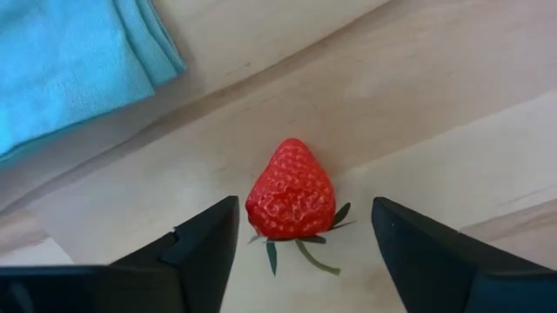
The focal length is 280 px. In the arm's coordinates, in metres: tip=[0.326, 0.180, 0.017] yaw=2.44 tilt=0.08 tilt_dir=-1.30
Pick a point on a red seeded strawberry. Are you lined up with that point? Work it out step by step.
Red seeded strawberry: pixel (291, 191)
Where the gripper would land: (306, 209)
Offset right in the image ≈ -0.005 m
Offset up in the image ≈ 0.013 m
Image right, in the arm's axes = (cos(yaw), sin(yaw)) = (cos(2.44), sin(2.44)) = (-0.764, 0.645)
Image up, in the arm's axes = (-sin(yaw), cos(yaw)) = (-0.645, -0.764)
Move = offset right × image right + offset up × image up = -0.005 × (-0.764, 0.645) + 0.013 × (-0.645, -0.764) = (-0.005, -0.013) m
Goal = tip + move = (0.326, 0.180) + (-0.005, -0.013) = (0.321, 0.167) m
Length of the move = √((-0.005)² + (-0.013)²) = 0.014 m
Lined up (within 0.02 m)? 0.014 < 0.02, so yes
